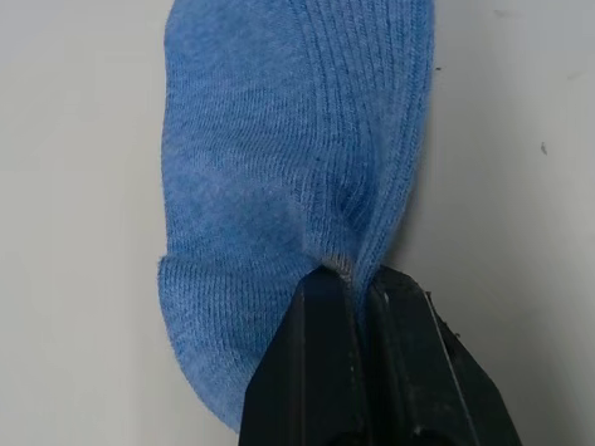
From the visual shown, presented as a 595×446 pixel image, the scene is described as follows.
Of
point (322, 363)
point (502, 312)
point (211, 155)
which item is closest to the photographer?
point (322, 363)

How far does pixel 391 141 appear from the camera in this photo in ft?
0.314

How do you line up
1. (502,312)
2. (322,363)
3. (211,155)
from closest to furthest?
(322,363) → (502,312) → (211,155)

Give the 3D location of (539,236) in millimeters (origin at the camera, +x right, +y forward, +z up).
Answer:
(44, 88, -2)

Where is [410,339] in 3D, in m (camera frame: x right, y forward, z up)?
(0.016, 0.069, -0.016)

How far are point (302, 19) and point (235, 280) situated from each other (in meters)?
0.058

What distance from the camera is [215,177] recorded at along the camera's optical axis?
0.365 ft

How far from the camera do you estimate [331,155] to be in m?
0.098

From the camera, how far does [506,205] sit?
9.1cm

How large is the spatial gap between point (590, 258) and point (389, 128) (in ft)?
0.140

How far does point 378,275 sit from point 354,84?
40 mm

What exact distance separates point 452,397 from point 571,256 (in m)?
0.041

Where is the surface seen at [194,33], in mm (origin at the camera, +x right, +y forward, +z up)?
(-27, 129, 49)

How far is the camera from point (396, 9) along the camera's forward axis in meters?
0.100

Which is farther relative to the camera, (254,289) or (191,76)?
(191,76)

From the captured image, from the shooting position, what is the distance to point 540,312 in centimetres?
8.5

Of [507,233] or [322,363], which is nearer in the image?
[322,363]

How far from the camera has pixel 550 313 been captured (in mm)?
84

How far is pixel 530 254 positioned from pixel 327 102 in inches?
1.93

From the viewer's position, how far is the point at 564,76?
94 millimetres

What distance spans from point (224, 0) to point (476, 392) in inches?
4.20

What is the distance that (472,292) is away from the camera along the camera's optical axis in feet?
0.293
